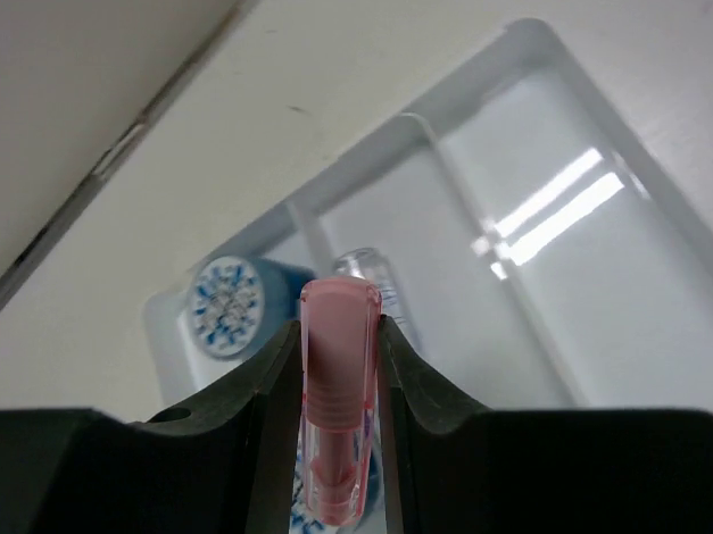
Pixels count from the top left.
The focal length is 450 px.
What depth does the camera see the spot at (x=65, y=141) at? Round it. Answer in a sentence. In this image, the depth of the spot at (x=65, y=141) is roughly 44 cm.
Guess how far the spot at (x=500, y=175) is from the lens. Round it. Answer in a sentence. The spot at (x=500, y=175) has a depth from the camera of 26 cm.
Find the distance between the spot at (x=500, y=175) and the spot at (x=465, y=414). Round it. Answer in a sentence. The distance separating the spot at (x=500, y=175) and the spot at (x=465, y=414) is roughly 22 cm.
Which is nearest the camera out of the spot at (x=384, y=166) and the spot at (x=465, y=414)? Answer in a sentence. Between the spot at (x=384, y=166) and the spot at (x=465, y=414), the lens is nearest to the spot at (x=465, y=414).
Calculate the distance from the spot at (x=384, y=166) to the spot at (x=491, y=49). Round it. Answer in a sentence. Measured point to point, the spot at (x=384, y=166) and the spot at (x=491, y=49) are 9 cm apart.
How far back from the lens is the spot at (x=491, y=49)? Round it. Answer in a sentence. From where the picture was taken, the spot at (x=491, y=49) is about 24 cm away.
